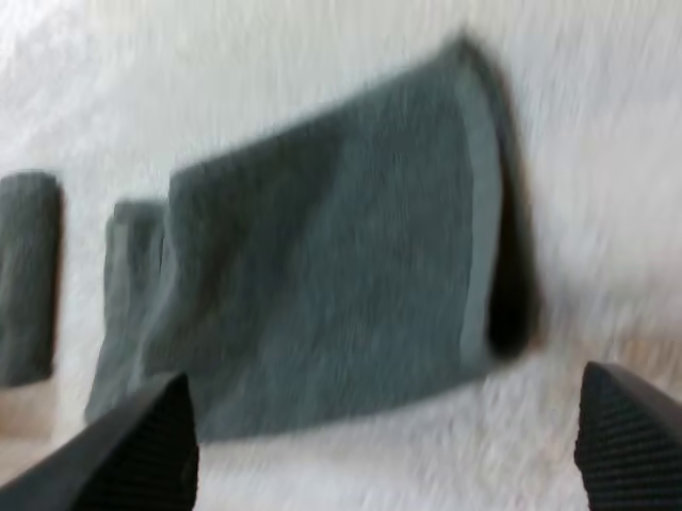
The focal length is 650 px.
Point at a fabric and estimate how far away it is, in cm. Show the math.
Location: (311, 272)
Endpoints: (245, 149), (368, 412)
Size in pixels = √((368 - 245)² + (412 - 149)²) = 290 px
Physical size ≈ 14.9 cm
Distance = focal length · physical size / size in pixels = 650 · 14.9 / 290 = 33.4 cm
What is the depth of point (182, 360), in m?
0.358
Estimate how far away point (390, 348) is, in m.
0.293
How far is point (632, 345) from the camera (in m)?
0.242
